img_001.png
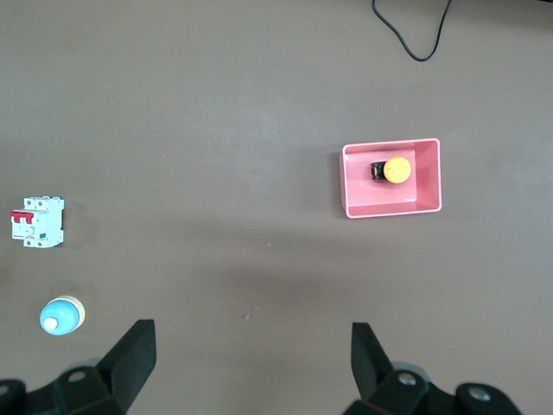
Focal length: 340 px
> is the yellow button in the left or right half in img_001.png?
Right
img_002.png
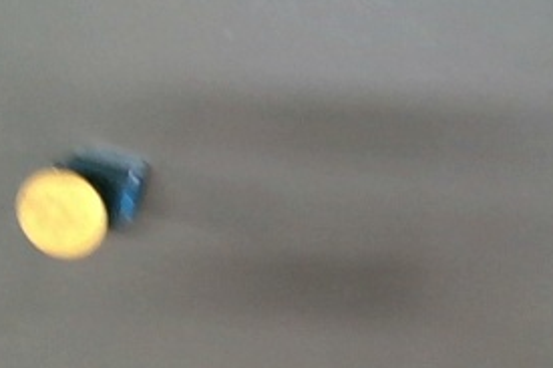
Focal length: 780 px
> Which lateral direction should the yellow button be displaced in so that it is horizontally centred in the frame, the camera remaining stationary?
Right
